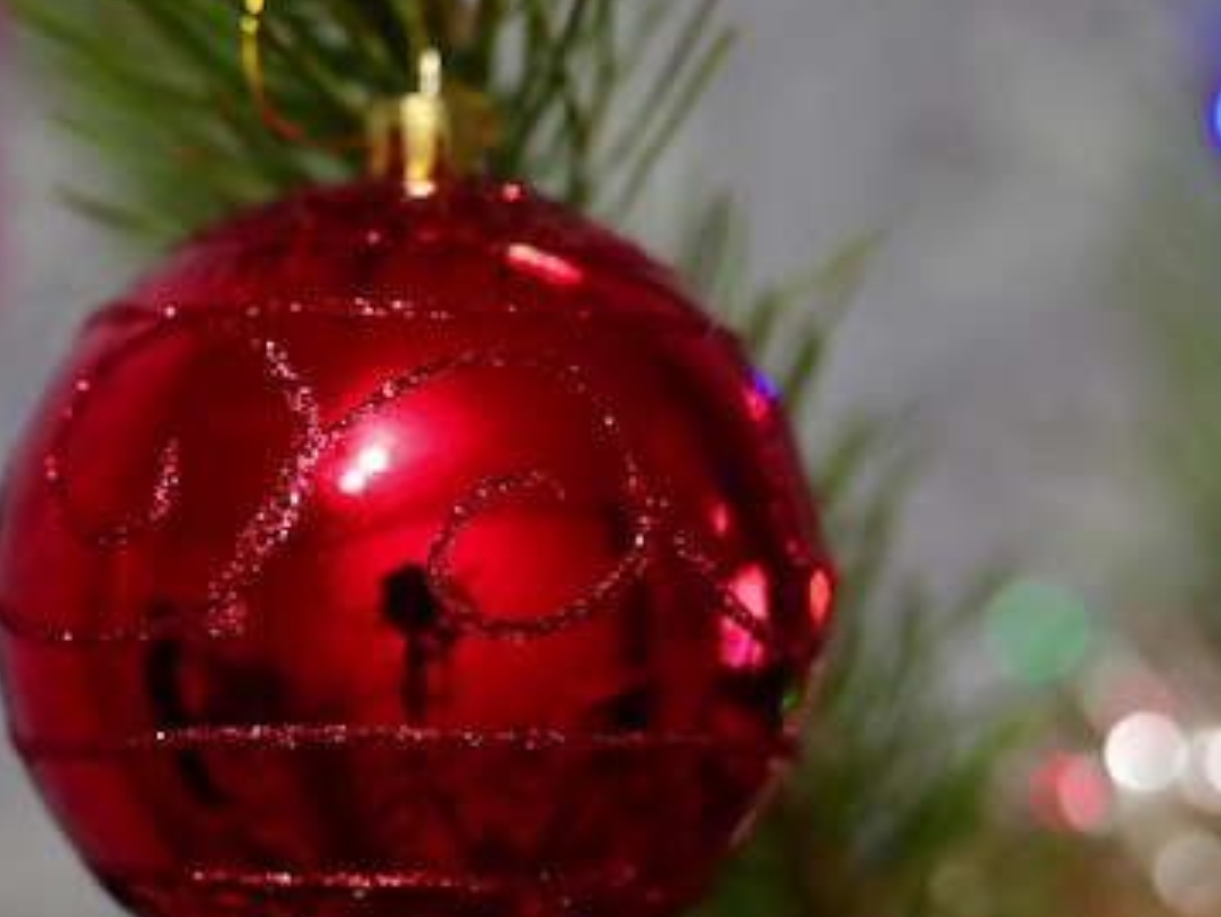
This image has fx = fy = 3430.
The span of the red christmas ornament at (405,593) from edge to edge is 2.6 inches.
The width across the gold ornament cap at (429,131) works out to 0.4 inches.
The estimated depth of the red christmas ornament at (405,593) from the camera is 10.6 inches.
